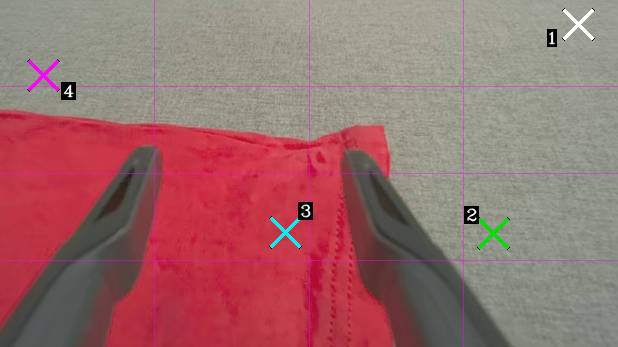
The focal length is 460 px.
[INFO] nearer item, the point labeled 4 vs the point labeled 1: The point labeled 4.
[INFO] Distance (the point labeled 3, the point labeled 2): 7.4 cm.
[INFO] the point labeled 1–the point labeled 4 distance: 31.9 cm.
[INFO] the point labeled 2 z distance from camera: 17.8 cm.
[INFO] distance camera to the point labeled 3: 16.5 cm.
